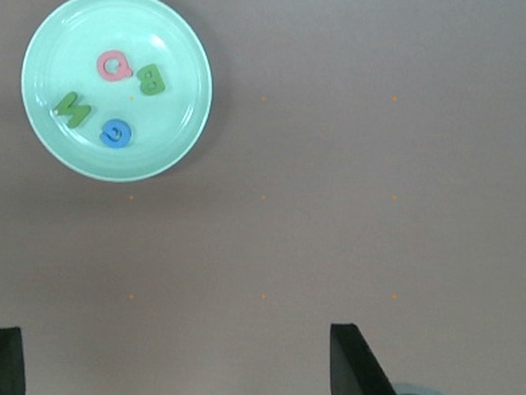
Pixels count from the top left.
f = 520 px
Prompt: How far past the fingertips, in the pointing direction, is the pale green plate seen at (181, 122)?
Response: 40.5 cm

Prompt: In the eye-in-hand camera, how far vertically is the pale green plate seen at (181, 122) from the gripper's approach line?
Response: 3.6 cm up

